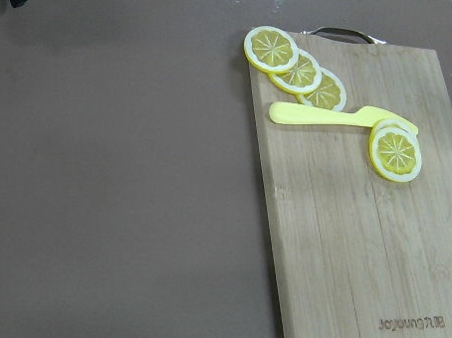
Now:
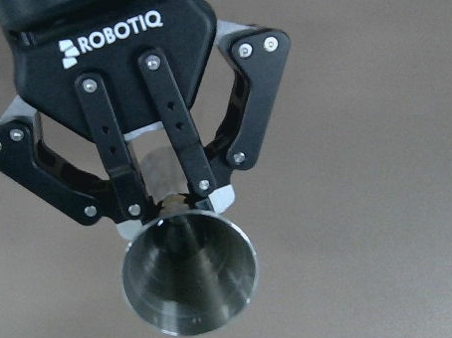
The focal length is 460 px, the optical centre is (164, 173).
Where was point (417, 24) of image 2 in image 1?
[173, 88]
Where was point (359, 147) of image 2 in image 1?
[129, 186]
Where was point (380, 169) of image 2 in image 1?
[149, 204]
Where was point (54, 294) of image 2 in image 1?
out of view
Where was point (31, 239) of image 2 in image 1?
out of view
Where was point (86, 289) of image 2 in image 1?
out of view
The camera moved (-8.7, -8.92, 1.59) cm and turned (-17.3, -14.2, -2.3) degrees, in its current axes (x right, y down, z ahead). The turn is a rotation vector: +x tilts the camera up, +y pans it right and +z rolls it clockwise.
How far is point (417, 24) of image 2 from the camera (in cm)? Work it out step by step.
Same point in image 1: (173, 88)
Lens distortion: small
With the camera's turn undone = (173, 88) rotated by (17.3, 14.2, 2.3) degrees = (306, -74)
Disparity in x = 306 - 417 = -111 px
Pixels from centre = 306 - 164 = 142 px
Depth = (focal length × move right - pixels from centre × move ahead) / disparity = (460 × (-8.7) - 142 × 1.59) / (-111) = (-4002 - 225.78) / (-111) = -4227.78 / (-111) = 38.1 cm
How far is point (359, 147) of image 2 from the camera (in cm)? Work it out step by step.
Same point in image 1: (129, 186)
Lens distortion: small
With the camera's turn undone = (129, 186) rotated by (17.3, 14.2, 2.3) degrees = (248, 43)
Disparity in x = 248 - 359 = -111 px
Pixels from centre = 248 - 164 = 84 px
Depth = (focal length × move right - pixels from centre × move ahead) / disparity = (460 × (-8.7) - 84 × 1.59) / (-111) = (-4002 - 133.56) / (-111) = -4135.56 / (-111) = 37.3 cm
